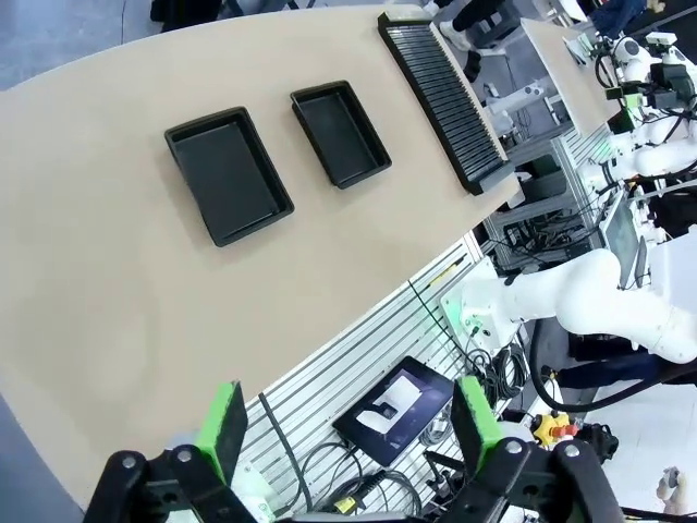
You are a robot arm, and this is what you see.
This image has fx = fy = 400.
Question: What's the depth of the spot at pixel (87, 401) in this frame?
[A] 41.6 cm
[B] 61.0 cm
Answer: [A]

Question: how far is the spot at pixel (273, 398) from the spot at pixel (173, 294) in real life
[A] 45.1 cm
[B] 30.0 cm
[C] 19.9 cm
[D] 67.8 cm
Answer: [B]

Question: Tell me how far into the scene the spot at pixel (142, 284) sits, measured from the camera.
[A] 48.4 cm
[B] 31.7 cm
Answer: [A]

Question: What's the length of the vector from the spot at pixel (87, 401) to the spot at pixel (473, 265)?
[A] 95.7 cm
[B] 18.0 cm
[C] 31.4 cm
[D] 54.8 cm
Answer: [A]

Question: I need to know which is nearer the camera, the spot at pixel (377, 507) or the spot at pixel (473, 265).
[A] the spot at pixel (377, 507)
[B] the spot at pixel (473, 265)
Answer: [A]

Question: From where this photo was taken, how far away is the spot at pixel (173, 294)?
[A] 27.6 cm
[B] 50.7 cm
Answer: [B]

Question: What's the depth of the spot at pixel (317, 238) in this frame?
[A] 13.7 cm
[B] 64.4 cm
[C] 29.7 cm
[D] 6.3 cm
Answer: [B]

